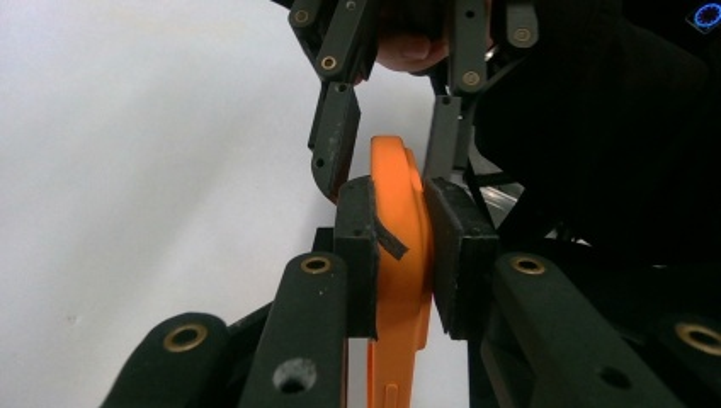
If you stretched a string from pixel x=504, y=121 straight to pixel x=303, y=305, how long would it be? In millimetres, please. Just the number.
250
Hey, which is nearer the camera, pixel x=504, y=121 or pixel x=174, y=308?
pixel x=174, y=308
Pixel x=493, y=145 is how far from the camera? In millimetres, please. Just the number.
290
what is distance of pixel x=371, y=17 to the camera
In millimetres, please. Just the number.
153
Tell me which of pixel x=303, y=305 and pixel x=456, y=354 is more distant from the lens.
pixel x=456, y=354
